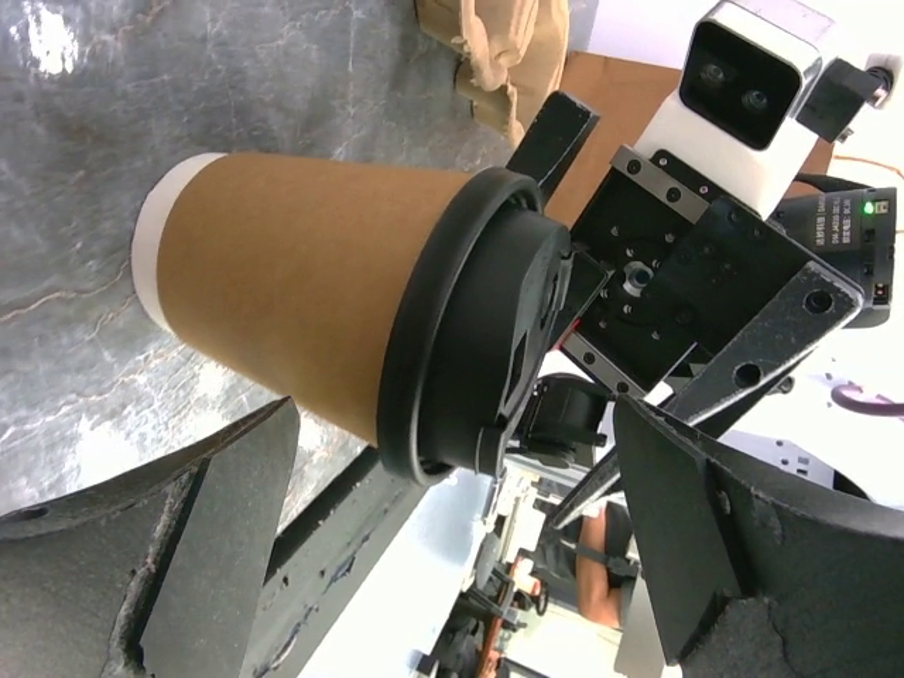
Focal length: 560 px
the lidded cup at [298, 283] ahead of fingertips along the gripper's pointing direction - 1.2 centimeters
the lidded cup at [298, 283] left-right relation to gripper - left
